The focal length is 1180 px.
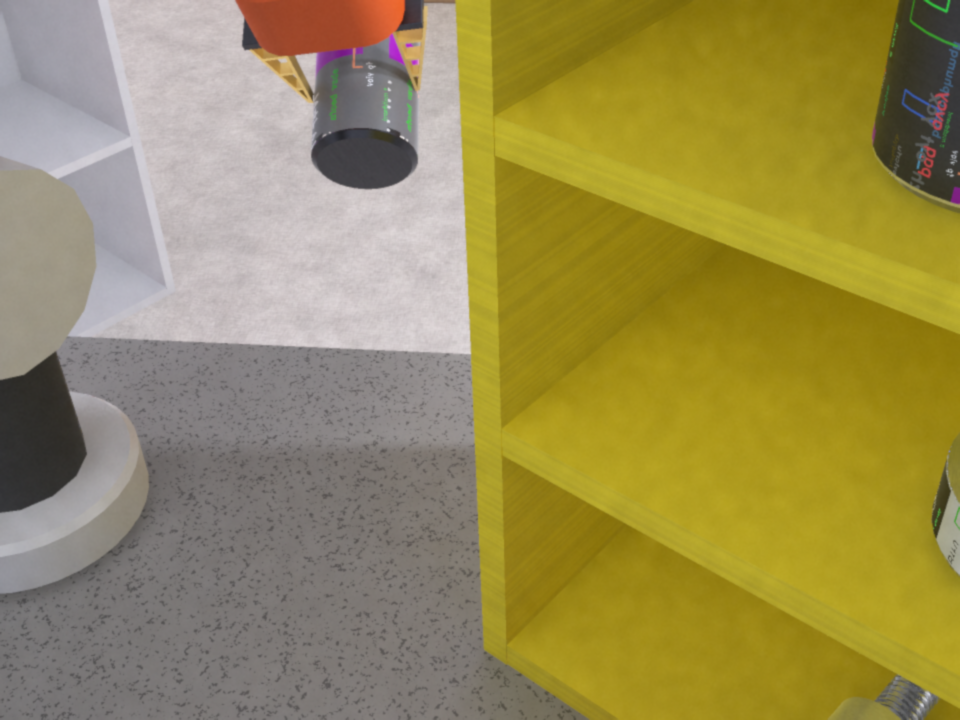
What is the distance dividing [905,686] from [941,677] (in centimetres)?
13.4

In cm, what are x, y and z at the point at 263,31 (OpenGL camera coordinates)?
(-13.4, 20.3, -72.7)

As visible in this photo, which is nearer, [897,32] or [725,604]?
[897,32]

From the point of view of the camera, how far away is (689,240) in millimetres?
545

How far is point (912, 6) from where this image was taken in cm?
32.0

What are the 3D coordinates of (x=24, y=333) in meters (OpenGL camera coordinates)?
(-0.213, 0.012, -0.551)

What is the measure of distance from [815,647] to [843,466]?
0.142 m

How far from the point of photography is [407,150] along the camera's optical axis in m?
0.802

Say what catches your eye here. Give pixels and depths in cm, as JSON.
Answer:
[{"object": "can", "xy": [365, 116], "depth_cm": 78.7}]

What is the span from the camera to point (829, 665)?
0.550m

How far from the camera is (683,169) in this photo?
0.359 meters

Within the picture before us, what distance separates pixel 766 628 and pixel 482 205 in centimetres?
27.5

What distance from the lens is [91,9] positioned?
1624 millimetres

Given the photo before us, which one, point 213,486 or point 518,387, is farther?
point 213,486

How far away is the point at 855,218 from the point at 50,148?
62.09 inches

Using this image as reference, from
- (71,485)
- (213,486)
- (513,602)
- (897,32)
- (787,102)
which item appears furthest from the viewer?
(213,486)

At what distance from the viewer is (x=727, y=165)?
0.360m

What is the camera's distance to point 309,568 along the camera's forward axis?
2.051 ft
